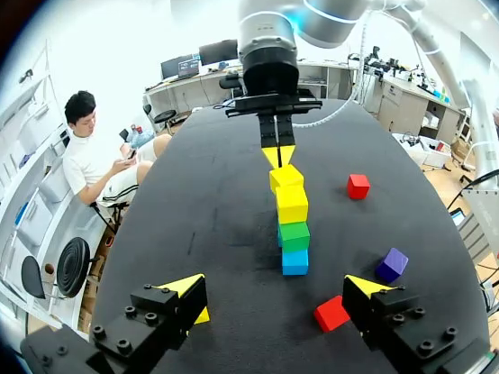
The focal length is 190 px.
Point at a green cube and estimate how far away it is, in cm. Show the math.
Location: (295, 235)
Edges: (281, 239), (309, 235)
Size in pixels = √((309 − 281)² + (239 − 235)²) = 28 px
True size ≈ 3.0 cm
Distance = focal length × true size ÷ size in pixels = 190 × 3.0 ÷ 28 = 20.4 cm
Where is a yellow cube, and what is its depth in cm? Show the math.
Location: (292, 200)
Edges: (290, 186), (294, 222)
Size in pixels = √((294 − 290)² + (222 − 186)²) = 36 px
True size ≈ 3.9 cm
Distance = focal length × true size ÷ size in pixels = 190 × 3.9 ÷ 36 = 20.6 cm
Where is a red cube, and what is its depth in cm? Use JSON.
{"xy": [358, 186], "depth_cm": 28.8}
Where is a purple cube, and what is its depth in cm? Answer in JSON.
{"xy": [394, 263], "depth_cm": 19.7}
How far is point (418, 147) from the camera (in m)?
1.469
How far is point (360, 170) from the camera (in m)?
0.360
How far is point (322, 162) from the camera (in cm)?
37.9
